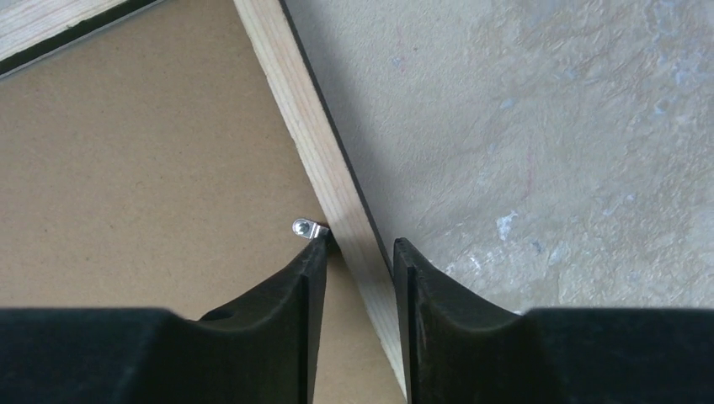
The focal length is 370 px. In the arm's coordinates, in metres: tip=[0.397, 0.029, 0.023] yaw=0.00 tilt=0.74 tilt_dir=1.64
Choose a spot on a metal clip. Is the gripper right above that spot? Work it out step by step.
Metal clip: at (305, 228)
Going straight down, the gripper lands at: (359, 245)
Offset right in the picture ≈ -0.025 m
Offset up in the picture ≈ 0.005 m
Picture right, in the arm's axes = (cos(yaw), sin(yaw)) = (cos(0.00), sin(0.00)) = (1.000, 0.000)
Picture up, in the arm's axes = (-sin(yaw), cos(yaw)) = (0.000, 1.000)
Move = offset right × picture right + offset up × picture up = -0.025 × (1.000, 0.000) + 0.005 × (0.000, 1.000) = (-0.025, 0.005) m
New position = tip + move = (0.397, 0.029) + (-0.025, 0.005) = (0.372, 0.034) m
Distance to move = √((-0.025)² + 0.005²) = 0.025 m
Lined up (within 0.02 m)? 0.025 ≥ 0.02, so no
